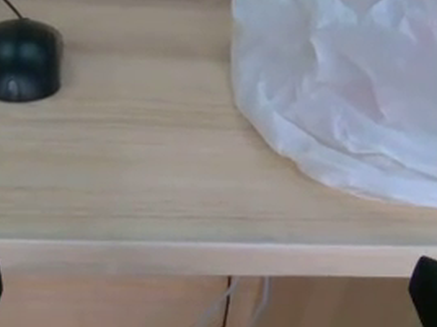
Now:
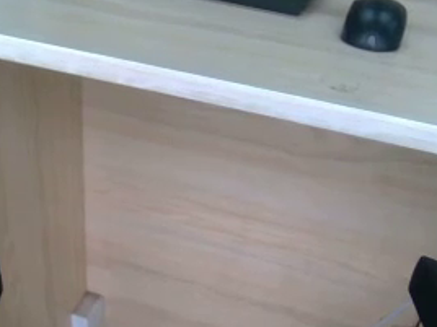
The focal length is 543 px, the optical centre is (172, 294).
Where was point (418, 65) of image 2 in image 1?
[82, 115]
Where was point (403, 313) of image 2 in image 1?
[211, 318]
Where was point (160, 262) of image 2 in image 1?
out of view
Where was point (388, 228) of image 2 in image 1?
hidden
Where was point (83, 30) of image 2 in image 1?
out of view
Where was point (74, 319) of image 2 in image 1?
out of view
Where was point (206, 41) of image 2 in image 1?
out of view
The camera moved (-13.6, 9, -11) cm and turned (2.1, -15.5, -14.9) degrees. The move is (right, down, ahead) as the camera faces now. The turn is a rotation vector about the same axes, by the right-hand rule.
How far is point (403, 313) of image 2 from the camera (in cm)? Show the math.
Same point in image 1: (211, 318)
Lens distortion: small
With the camera's turn undone = (211, 318) rotated by (-2.1, 15.5, 14.9) degrees = (353, 369)
Parallax in y = 369 − 313 = 56 px
Pixels from centre = 369 − 294 = 75 px
Depth = (focal length × move down − pixels from centre × move ahead) ÷ parallax = (543 × 9 − 75 × (-11)) ÷ 56 = (4887 − (-825)) ÷ 56 = 5712 ÷ 56 = 102.0 cm
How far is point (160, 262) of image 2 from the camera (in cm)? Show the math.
Same point in image 1: out of view, so can't triangulate
Estimated depth ≈ 113.2 cm
